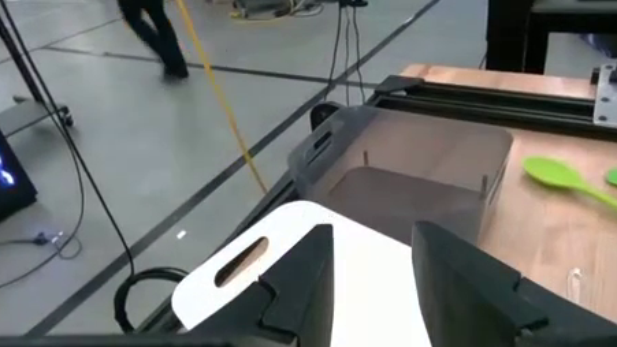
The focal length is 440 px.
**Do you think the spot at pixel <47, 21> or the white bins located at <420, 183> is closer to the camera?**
white bins located at <420, 183>

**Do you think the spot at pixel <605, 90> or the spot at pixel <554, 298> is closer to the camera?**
spot at pixel <554, 298>

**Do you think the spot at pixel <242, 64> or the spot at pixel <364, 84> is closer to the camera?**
spot at pixel <364, 84>

